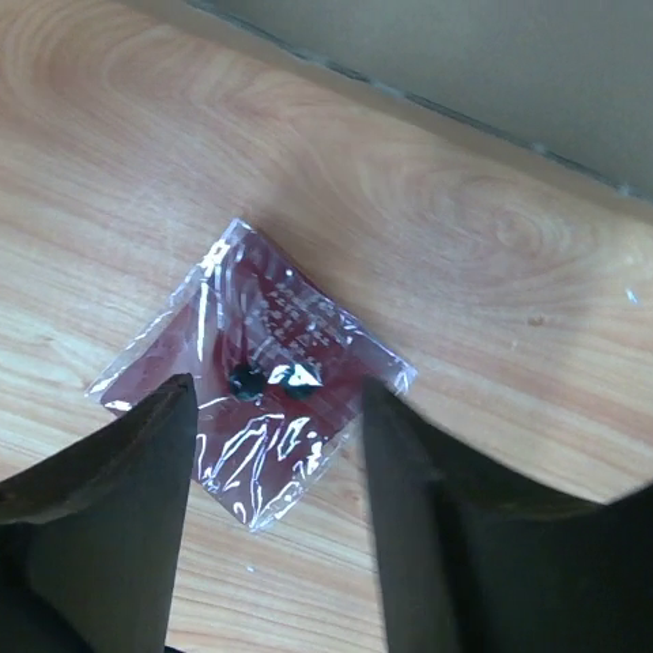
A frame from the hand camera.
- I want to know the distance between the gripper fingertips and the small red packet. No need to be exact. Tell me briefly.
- The gap is 2 cm.
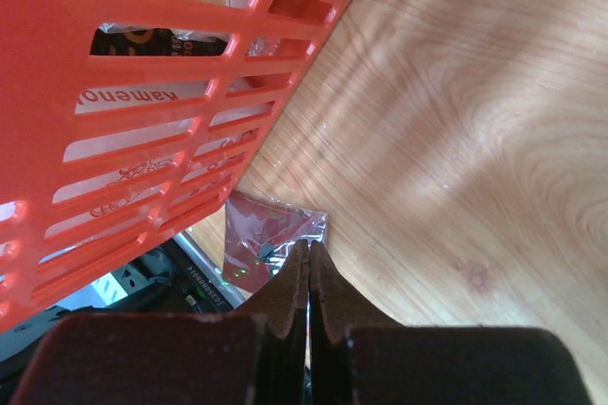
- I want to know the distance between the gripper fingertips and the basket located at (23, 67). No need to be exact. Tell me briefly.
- The gap is 11 cm.
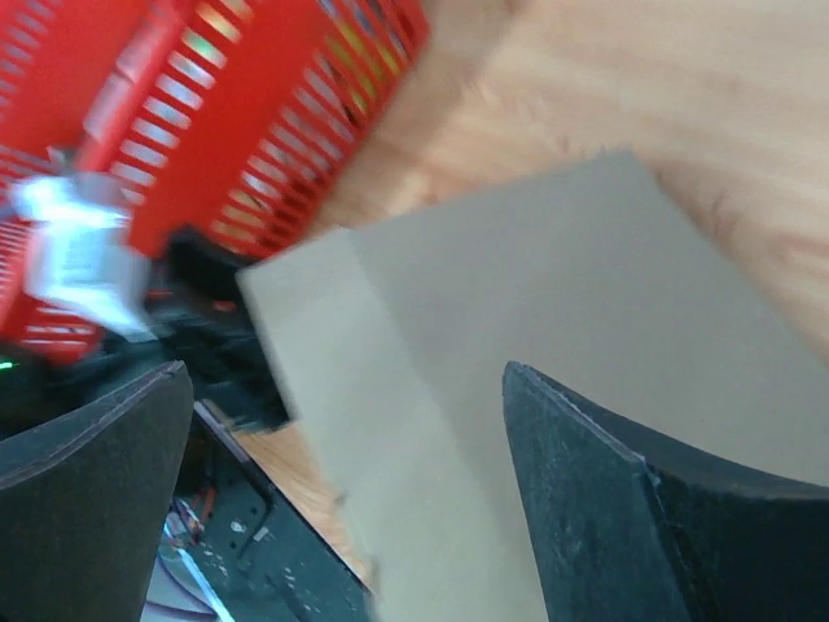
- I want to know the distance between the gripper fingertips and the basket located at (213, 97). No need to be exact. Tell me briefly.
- The gap is 29 cm.
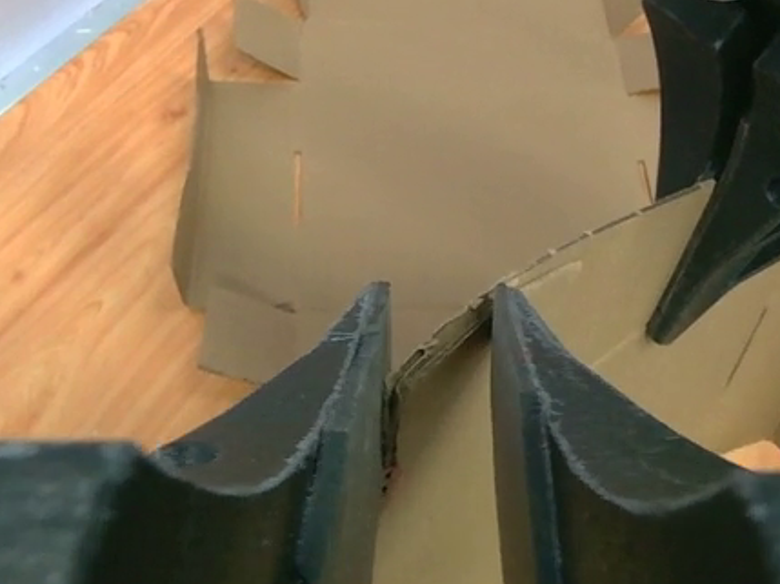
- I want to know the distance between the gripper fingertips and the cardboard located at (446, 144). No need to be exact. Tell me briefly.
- The gap is 43 cm.
